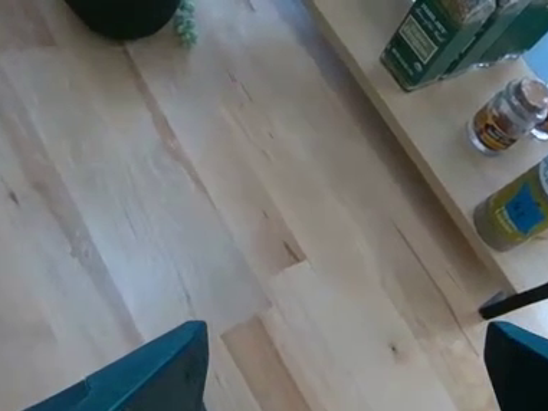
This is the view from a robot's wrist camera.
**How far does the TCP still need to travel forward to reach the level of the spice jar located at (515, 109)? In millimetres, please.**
283 mm.

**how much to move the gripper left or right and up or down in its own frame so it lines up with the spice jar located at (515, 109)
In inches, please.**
Move the gripper 6.0 in right and 1.5 in up.

